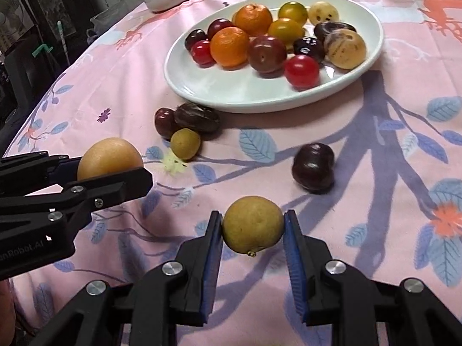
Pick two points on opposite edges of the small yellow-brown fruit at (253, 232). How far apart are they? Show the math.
Real size: about 2.9 cm
Edge pixels: (253, 195), (253, 256)
Size in pixels = 256 - 195 = 61 px
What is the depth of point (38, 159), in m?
0.134
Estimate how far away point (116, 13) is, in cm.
100.2
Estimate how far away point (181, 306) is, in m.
0.064
